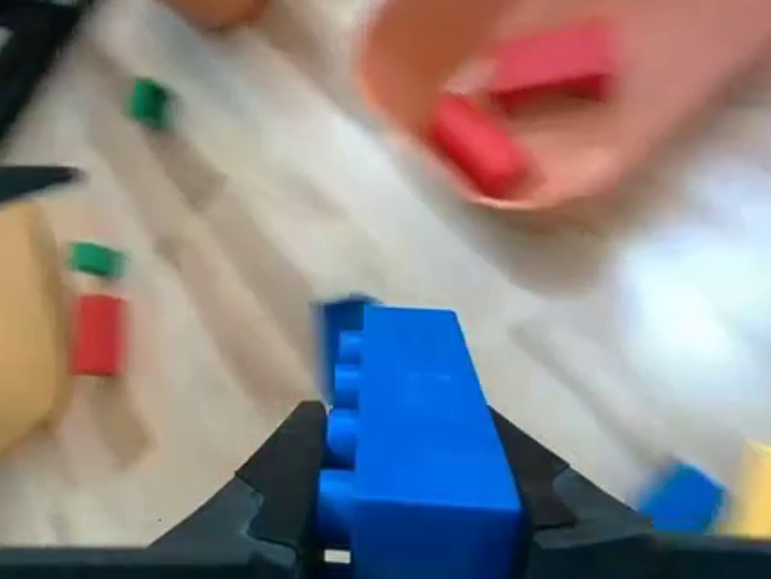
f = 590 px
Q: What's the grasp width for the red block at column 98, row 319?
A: 3.7 centimeters
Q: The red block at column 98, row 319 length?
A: 6.3 centimeters
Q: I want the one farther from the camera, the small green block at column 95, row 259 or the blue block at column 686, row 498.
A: the small green block
